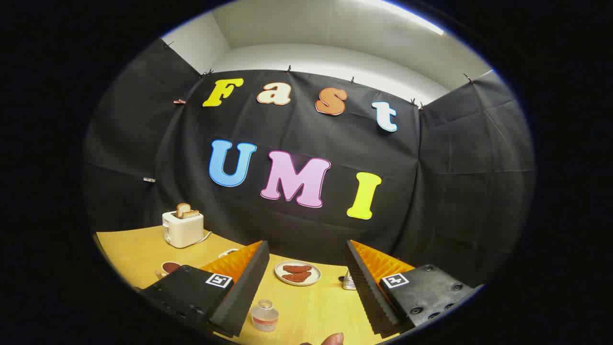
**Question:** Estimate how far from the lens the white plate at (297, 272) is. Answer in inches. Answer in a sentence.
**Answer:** From the viewpoint of this photo, the white plate at (297, 272) is 21.2 inches away.

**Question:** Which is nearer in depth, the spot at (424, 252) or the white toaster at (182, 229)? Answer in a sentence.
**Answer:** Between the spot at (424, 252) and the white toaster at (182, 229), the one more in the foreground is the white toaster at (182, 229).

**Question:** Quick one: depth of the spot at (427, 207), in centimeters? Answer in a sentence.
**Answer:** Along the camera's viewing axis, the spot at (427, 207) is 71.0 centimeters out.

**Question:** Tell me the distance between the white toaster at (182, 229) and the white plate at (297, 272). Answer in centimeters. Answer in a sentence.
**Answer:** In the real scene, the white toaster at (182, 229) and the white plate at (297, 272) are separated by 54.3 centimeters, point to point.

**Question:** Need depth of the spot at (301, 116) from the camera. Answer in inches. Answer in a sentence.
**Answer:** The spot at (301, 116) sits 34.4 inches from the camera.

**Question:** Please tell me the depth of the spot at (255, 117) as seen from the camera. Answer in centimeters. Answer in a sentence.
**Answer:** The spot at (255, 117) has a depth from the camera of 87.4 centimeters.

